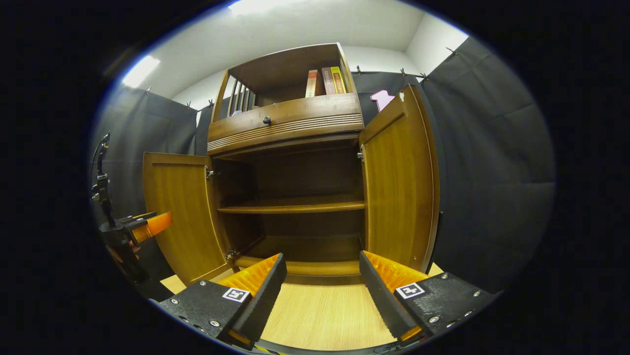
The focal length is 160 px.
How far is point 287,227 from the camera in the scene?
0.93 metres

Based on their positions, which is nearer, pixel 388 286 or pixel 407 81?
pixel 388 286

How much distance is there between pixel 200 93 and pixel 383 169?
2.35 metres

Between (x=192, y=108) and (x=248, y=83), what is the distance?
3.154ft

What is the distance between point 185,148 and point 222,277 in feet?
4.03

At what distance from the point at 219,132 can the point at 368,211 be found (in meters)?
0.62

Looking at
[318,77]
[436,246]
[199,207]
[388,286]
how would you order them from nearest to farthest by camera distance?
[388,286]
[436,246]
[199,207]
[318,77]

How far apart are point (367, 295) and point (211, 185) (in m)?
0.77

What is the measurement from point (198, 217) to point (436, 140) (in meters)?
1.44

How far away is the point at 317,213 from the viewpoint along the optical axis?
891mm

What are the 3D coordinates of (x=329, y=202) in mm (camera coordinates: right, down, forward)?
(47, 85, 548)

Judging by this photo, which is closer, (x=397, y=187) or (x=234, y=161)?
(x=397, y=187)

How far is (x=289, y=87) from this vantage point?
2.928ft

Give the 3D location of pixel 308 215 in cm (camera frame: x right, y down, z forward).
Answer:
(-4.1, 22.7, 90.1)

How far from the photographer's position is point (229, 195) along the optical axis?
0.66m

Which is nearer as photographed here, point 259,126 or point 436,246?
point 436,246

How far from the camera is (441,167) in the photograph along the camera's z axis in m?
0.83

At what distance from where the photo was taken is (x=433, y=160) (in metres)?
0.14

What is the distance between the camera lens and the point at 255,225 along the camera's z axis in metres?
0.86

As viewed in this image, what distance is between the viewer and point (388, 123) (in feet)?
0.74

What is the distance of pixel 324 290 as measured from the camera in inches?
19.15

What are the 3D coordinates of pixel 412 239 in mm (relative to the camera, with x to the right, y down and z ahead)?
(140, 95, 182)

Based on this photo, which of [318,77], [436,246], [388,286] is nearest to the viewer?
[388,286]
